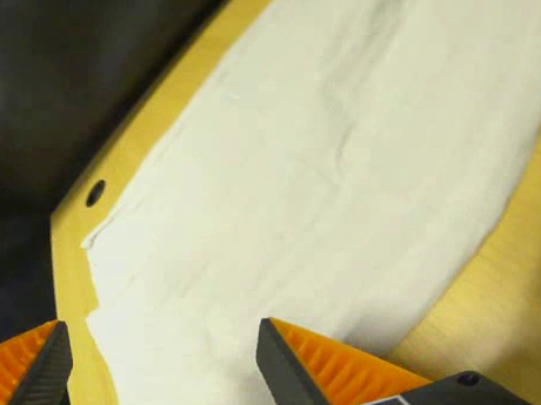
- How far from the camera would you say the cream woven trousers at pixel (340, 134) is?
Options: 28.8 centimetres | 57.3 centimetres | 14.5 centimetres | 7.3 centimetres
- 28.8 centimetres
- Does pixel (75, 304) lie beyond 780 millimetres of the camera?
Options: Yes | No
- No
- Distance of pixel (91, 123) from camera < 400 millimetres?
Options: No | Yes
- No
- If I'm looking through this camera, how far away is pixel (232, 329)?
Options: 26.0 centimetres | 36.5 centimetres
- 26.0 centimetres
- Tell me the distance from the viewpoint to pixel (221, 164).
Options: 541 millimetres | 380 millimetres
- 380 millimetres
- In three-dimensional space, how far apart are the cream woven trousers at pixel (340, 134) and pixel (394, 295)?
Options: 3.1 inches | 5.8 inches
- 5.8 inches
